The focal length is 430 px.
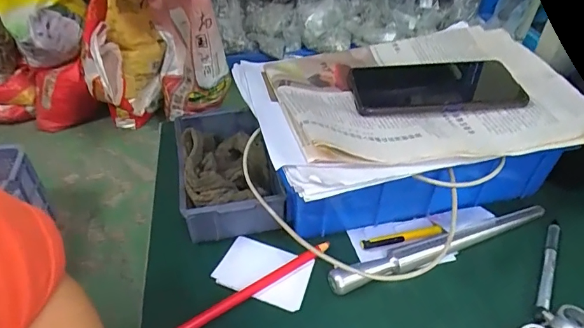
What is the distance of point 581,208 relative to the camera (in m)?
0.45

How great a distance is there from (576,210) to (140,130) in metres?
1.77

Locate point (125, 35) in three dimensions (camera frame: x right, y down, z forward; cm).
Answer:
(-73.0, -56.5, 188.0)

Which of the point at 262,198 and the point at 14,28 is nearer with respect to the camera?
the point at 262,198

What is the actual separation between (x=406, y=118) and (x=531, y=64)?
165 millimetres

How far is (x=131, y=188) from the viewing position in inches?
61.33

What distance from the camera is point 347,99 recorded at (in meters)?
0.41

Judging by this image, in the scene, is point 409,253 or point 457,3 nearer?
point 409,253

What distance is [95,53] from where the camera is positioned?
1.79m

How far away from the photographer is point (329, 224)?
409 millimetres

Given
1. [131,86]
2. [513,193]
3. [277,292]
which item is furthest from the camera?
[131,86]

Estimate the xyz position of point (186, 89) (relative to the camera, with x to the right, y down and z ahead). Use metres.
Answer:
(-0.447, -0.314, 1.819)

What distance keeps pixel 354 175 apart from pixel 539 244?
0.21 metres

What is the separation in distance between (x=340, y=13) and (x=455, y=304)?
161.8cm

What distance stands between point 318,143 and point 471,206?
212mm

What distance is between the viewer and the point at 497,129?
0.38m

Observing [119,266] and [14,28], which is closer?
[119,266]

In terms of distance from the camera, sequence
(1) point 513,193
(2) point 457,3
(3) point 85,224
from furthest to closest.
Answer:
1. (2) point 457,3
2. (3) point 85,224
3. (1) point 513,193

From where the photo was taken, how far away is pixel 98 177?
1.66 m

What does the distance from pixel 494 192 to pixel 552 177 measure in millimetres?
84

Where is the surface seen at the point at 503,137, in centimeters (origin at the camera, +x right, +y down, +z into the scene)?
(18.4, -2.3, 37.4)

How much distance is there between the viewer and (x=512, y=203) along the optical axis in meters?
0.45

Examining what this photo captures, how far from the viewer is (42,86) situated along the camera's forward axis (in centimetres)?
218.8
